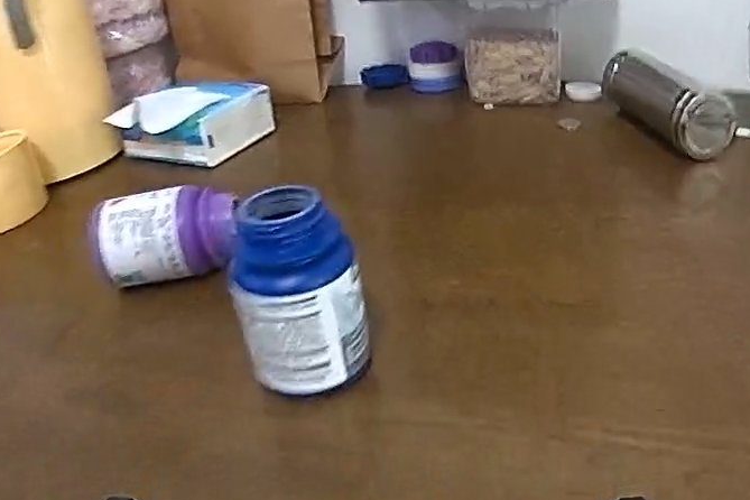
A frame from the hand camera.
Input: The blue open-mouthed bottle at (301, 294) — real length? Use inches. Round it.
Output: Approximately 4 inches.
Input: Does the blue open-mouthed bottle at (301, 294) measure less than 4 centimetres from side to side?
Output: No
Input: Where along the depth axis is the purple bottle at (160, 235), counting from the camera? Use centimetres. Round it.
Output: About 43 centimetres from the camera.
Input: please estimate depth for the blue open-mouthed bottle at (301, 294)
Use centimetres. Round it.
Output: Its depth is about 32 centimetres.
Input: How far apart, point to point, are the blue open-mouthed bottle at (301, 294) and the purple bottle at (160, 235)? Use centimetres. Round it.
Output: Close to 16 centimetres.
